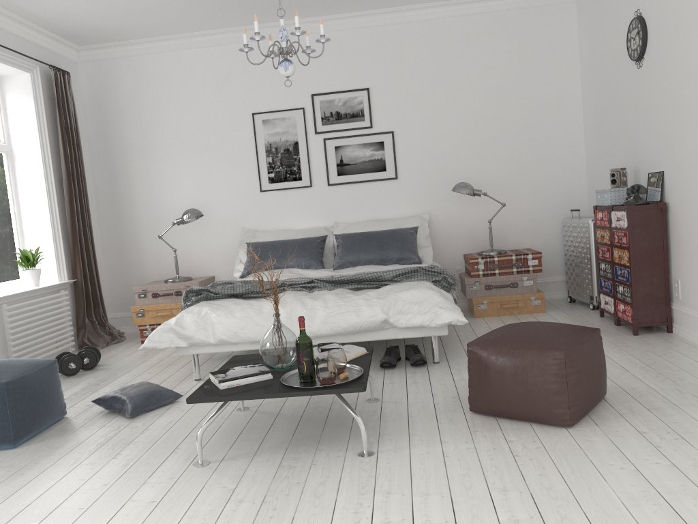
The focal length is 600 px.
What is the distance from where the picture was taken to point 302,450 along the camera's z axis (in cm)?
281

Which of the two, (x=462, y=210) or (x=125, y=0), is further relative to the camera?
(x=462, y=210)

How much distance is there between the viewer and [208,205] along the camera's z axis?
6.37m

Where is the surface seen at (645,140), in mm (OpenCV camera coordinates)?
(2233, -915, 4547)

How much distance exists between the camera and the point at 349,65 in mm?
6122

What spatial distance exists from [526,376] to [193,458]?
63.0 inches

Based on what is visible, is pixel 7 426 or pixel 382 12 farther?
pixel 382 12

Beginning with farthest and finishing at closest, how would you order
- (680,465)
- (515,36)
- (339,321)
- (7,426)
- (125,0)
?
(515,36), (125,0), (339,321), (7,426), (680,465)

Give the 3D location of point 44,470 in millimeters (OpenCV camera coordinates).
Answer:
(-1444, 988, 2868)

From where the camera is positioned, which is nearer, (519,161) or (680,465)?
(680,465)

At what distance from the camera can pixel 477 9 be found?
5955mm

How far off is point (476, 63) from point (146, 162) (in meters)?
3.56

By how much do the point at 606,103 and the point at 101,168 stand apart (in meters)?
5.04

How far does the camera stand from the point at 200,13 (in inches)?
221

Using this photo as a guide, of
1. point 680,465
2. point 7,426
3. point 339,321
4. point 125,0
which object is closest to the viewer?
point 680,465

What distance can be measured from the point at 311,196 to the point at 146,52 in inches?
89.0

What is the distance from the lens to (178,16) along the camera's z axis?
18.4ft

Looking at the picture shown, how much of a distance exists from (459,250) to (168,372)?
10.3 feet

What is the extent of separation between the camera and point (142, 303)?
578cm

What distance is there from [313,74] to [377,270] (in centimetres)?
236

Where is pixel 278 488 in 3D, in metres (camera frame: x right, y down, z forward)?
(-0.28, 0.91, 2.44)

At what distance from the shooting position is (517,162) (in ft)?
19.9

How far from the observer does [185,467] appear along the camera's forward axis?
2739mm
